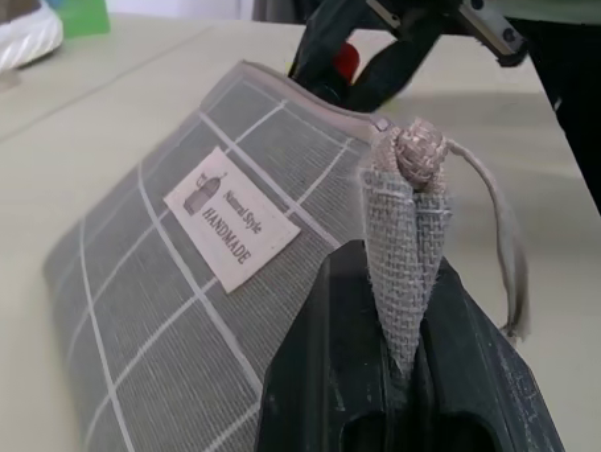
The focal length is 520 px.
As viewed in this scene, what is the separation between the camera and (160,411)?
138 mm

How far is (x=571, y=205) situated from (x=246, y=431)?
9.68 inches

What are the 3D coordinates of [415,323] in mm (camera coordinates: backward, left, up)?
(-64, -14, -12)

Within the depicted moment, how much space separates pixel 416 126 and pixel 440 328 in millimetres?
28

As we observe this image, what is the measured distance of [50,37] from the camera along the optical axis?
52.2 cm

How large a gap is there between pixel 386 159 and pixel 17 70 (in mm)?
526

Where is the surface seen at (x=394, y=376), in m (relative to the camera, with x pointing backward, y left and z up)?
(-0.062, -0.011, -0.018)

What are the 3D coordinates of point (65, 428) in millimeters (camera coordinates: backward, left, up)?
(-164, 72, -62)

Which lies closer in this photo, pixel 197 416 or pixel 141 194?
pixel 197 416

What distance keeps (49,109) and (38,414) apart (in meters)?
0.310

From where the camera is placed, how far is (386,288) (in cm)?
6.5

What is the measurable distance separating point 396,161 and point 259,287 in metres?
0.076

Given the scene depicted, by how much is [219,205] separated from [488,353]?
120 millimetres

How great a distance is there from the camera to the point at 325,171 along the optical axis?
0.470ft

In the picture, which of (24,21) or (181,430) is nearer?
(181,430)

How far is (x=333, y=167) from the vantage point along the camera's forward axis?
0.142m

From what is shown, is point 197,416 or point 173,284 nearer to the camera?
point 197,416

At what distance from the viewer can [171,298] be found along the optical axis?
6.35 inches

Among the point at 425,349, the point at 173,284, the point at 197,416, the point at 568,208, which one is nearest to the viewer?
the point at 425,349

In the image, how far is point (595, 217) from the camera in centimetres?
27.9

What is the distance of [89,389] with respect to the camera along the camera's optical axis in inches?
6.62

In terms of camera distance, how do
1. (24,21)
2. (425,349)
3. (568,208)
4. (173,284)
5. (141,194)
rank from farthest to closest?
(24,21) > (568,208) > (141,194) > (173,284) > (425,349)

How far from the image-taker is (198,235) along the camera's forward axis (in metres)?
0.168
